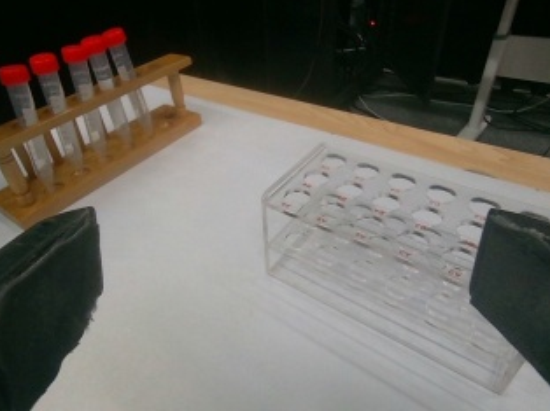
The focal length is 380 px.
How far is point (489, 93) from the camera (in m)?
1.456
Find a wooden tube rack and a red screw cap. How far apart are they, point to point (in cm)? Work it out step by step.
Wooden tube rack: at (23, 200), depth ≈ 34.9 cm
Red screw cap: at (13, 74), depth ≈ 29.6 cm
Gap in the image plane ≈ 10.1 cm
Depth gap = 34.9 - 29.6 = 5.3 cm
Straight-line distance = sqrt(gap in the image plane^2 + depth gap^2) = sqrt(10.1^2 + 5.3^2) = 11.4 cm
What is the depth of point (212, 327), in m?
0.251
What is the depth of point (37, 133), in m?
0.327
